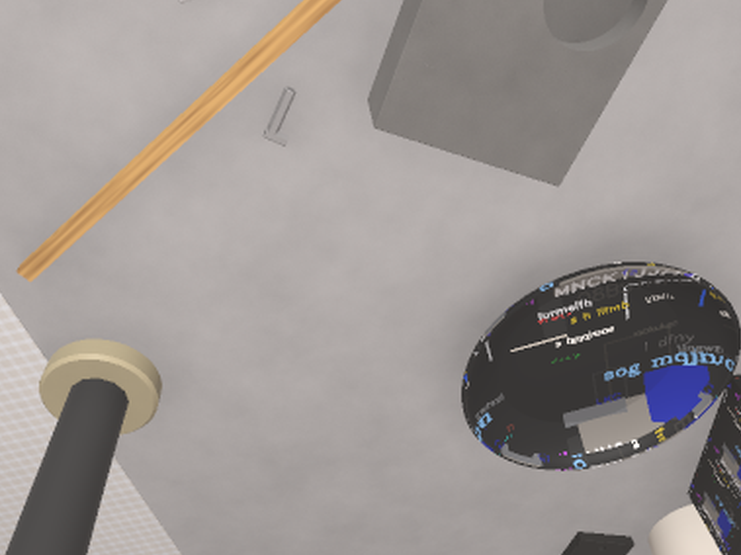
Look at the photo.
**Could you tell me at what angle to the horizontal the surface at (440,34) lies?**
0 deg

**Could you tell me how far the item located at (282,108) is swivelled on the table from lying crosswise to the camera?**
62 deg

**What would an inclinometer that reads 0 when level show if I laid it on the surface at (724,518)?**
90 deg

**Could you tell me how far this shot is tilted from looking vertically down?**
35 deg

